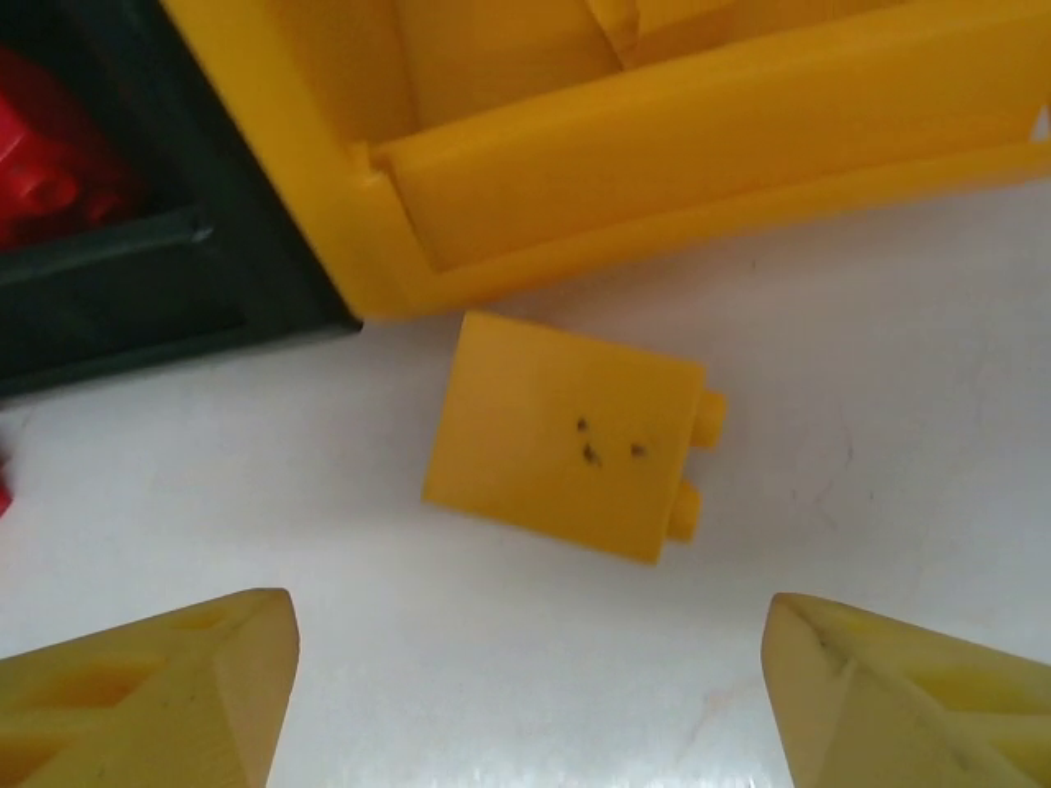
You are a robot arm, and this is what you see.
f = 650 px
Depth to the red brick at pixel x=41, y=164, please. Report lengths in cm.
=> Estimated at 11.6 cm.
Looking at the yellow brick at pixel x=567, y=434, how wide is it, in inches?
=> Approximately 1.5 in.
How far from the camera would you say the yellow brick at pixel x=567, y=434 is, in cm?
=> Looks like 9.9 cm.
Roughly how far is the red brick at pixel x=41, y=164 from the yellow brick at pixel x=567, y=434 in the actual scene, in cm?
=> My estimate is 10.6 cm.
